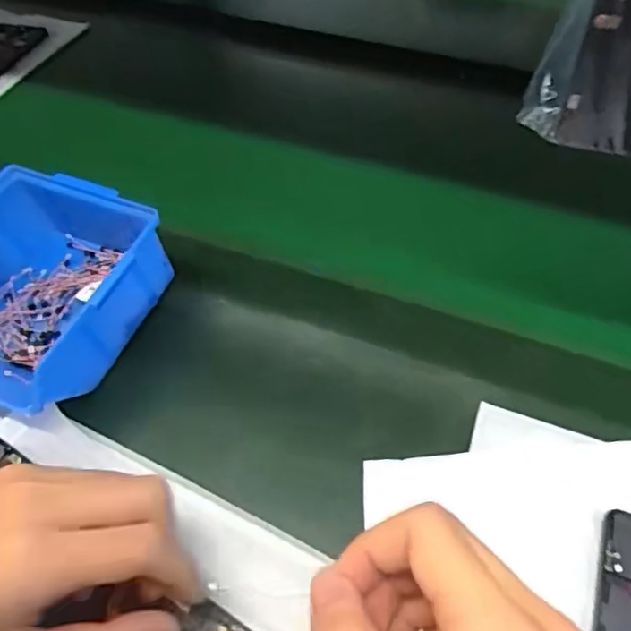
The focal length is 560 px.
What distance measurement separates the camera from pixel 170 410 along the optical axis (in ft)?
1.15

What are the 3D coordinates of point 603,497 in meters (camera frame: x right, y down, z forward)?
(0.151, 0.093, 0.296)

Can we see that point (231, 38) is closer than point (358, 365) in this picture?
No

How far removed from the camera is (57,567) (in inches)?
8.77

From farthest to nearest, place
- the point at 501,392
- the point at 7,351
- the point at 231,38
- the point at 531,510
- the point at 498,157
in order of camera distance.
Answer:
the point at 231,38, the point at 498,157, the point at 7,351, the point at 501,392, the point at 531,510

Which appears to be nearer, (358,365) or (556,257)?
(358,365)

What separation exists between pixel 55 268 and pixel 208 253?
104 mm

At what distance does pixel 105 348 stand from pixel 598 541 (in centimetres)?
29.6

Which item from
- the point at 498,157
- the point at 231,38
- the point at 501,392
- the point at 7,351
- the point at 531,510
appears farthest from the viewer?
the point at 231,38

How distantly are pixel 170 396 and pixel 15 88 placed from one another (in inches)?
15.96

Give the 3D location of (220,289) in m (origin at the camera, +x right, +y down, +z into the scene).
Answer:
(-0.066, -0.021, 0.409)

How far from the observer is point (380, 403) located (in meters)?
0.34

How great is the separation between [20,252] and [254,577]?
0.899 feet

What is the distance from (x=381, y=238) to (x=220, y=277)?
122 millimetres

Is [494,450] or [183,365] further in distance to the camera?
[183,365]

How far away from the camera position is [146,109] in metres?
0.56

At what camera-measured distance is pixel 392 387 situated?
1.149ft

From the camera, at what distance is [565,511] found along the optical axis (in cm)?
29.7

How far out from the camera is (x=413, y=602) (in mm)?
219

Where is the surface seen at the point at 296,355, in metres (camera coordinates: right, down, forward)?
(-0.010, 0.023, 0.364)

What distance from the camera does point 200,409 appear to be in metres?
0.35

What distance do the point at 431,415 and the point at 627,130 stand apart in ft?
0.62

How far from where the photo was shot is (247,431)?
1.123 ft
